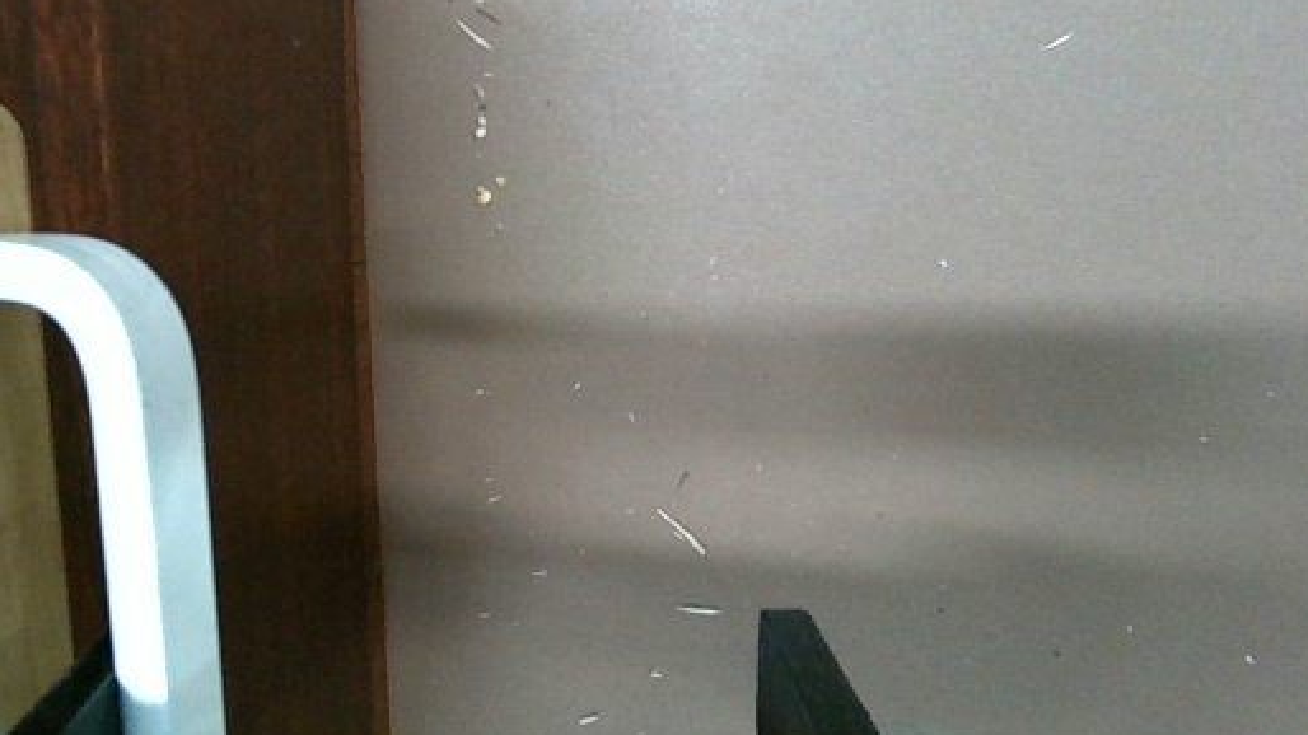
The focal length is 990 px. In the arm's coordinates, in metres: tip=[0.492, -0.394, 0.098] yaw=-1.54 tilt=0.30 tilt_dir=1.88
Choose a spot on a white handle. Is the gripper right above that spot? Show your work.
White handle: pixel (110, 303)
Going straight down, the gripper lands at: (611, 432)
Error right in the image ≈ -0.027 m
Error up in the image ≈ 0.066 m
Image right, in the arm's axes = (cos(yaw), sin(yaw)) = (cos(-1.54), sin(-1.54)) = (0.031, -1.000)
Image up, in the arm's axes = (-sin(yaw), cos(yaw)) = (1.000, 0.031)
Move = error right * image right + error up * image up = -0.027 * (0.031, -1.000) + 0.066 * (1.000, 0.031) = (0.065, 0.029) m
New position = tip + move = (0.492, -0.394) + (0.065, 0.029) = (0.557, -0.365) m
Distance to move = sqrt(0.065^2 + 0.029^2) = 0.071 m
Lined up (within 0.02 m)? 0.071 >= 0.02, so no
